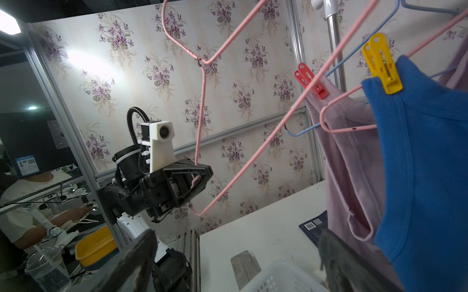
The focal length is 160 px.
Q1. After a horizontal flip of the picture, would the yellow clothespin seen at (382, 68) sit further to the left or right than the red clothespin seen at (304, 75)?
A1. left

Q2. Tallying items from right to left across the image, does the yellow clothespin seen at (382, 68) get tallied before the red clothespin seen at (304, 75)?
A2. yes

